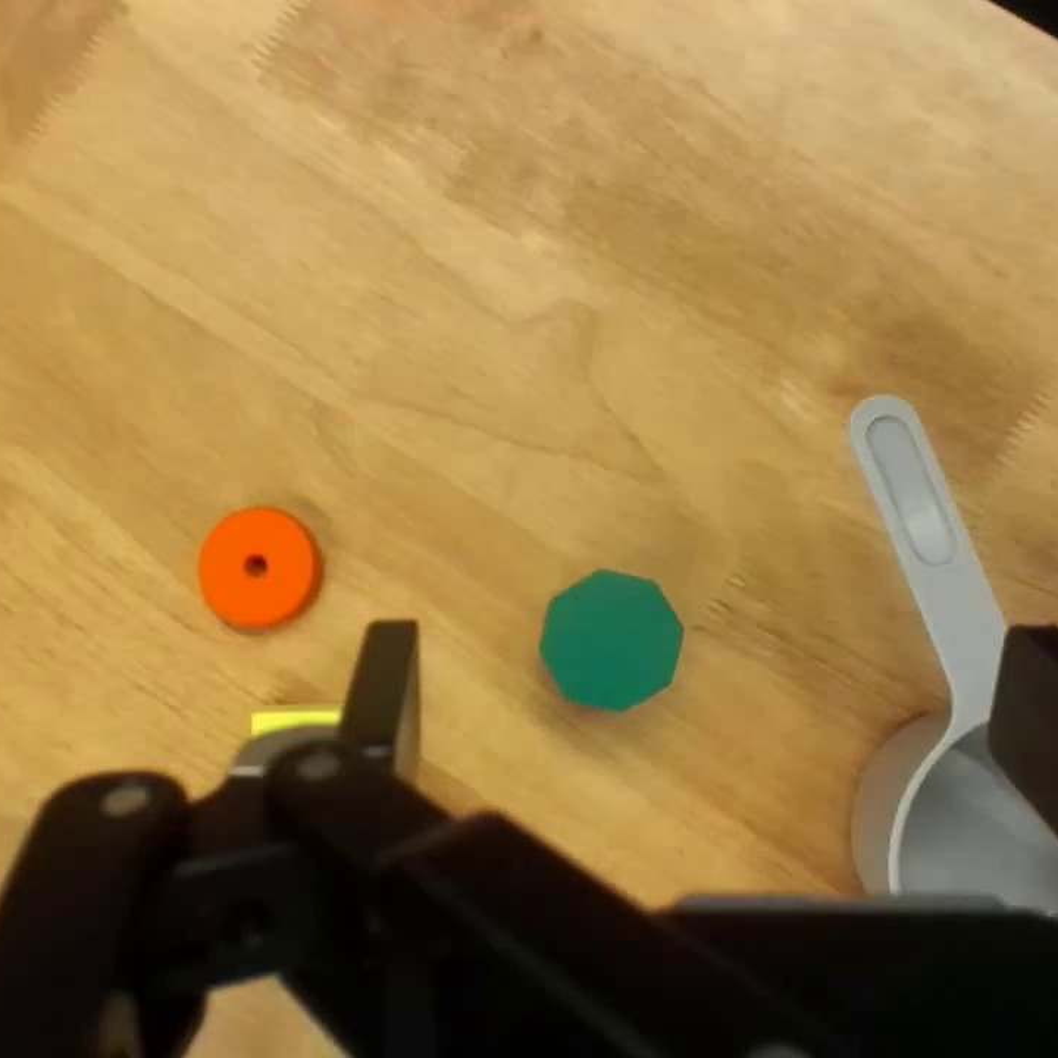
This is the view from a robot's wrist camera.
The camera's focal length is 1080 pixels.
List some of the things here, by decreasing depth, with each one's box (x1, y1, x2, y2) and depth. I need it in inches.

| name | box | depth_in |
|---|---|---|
| orange round disc | [198, 507, 320, 630] | 13.2 |
| green octagonal block | [541, 570, 683, 713] | 11.6 |

